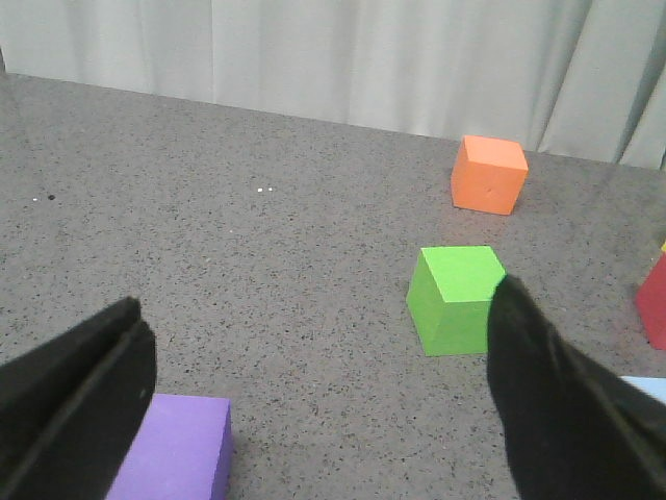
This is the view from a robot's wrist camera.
The depth gap between pixel (120, 401) and the farther pixel (415, 47) is 546 mm.
A string stretched from pixel (244, 86) to pixel (286, 213) would measure 244 mm.
Pixel (415, 47) and pixel (153, 467) are 541 mm apart.
In terms of distance to the camera, between pixel (244, 86) and pixel (153, 467) the larger belongs to pixel (244, 86).
